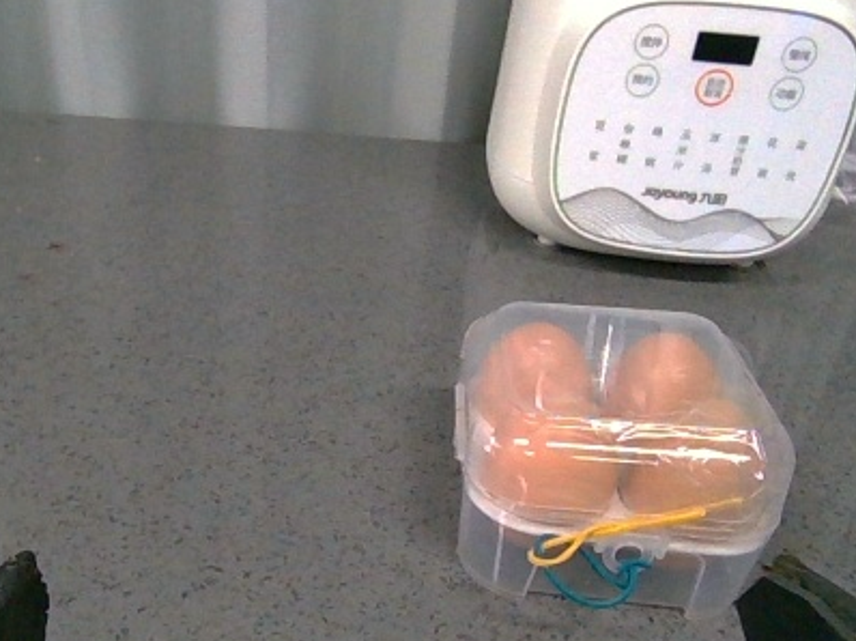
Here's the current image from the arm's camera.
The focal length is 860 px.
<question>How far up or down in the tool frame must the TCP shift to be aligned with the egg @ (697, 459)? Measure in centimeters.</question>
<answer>Down 7.5cm</answer>
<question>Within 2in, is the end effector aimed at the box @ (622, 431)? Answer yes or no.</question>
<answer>No</answer>
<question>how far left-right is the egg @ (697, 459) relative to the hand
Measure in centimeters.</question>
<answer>Right 10.7cm</answer>
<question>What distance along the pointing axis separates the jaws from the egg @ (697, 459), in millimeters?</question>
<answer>Approx. 140mm</answer>
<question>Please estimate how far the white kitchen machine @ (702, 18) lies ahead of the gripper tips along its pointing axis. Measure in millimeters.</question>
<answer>Approx. 405mm</answer>
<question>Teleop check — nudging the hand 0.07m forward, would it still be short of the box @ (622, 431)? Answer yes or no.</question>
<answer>Yes</answer>
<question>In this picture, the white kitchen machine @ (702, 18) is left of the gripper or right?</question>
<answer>Right</answer>
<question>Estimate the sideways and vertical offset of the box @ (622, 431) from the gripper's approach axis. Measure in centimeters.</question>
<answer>Right 8.8cm / down 7.3cm</answer>
